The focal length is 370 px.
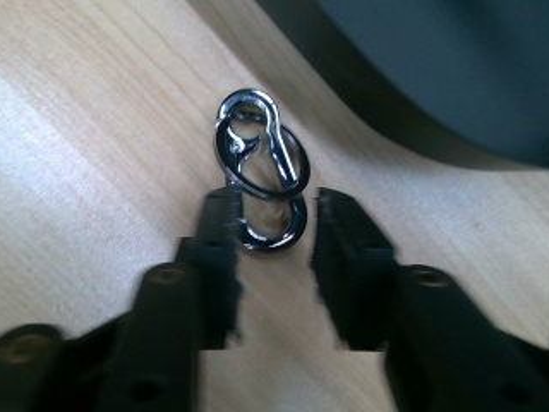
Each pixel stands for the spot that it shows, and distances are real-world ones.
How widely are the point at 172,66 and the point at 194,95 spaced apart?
0.011 m

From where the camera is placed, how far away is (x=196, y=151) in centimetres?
11.5

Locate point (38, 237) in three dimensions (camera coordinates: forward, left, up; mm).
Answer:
(110, 73, -10)

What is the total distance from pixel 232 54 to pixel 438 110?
69 millimetres

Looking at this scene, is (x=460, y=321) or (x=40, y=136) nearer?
(x=460, y=321)

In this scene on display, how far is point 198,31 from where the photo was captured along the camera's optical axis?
112 millimetres

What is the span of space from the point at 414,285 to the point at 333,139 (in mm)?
63

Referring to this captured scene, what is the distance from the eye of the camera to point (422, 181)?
127mm

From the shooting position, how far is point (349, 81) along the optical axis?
106 mm

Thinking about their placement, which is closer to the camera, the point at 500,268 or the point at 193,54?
the point at 193,54

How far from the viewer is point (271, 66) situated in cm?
11.6

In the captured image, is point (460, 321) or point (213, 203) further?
point (213, 203)

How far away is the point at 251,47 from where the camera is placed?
0.115 metres

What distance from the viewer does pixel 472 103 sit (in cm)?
12.7

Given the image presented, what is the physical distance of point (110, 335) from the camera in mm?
64

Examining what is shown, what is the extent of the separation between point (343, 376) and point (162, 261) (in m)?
0.073

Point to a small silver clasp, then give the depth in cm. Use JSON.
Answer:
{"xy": [261, 172], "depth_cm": 11.9}

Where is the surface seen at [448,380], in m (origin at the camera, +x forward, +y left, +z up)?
(0.051, -0.023, -0.023)
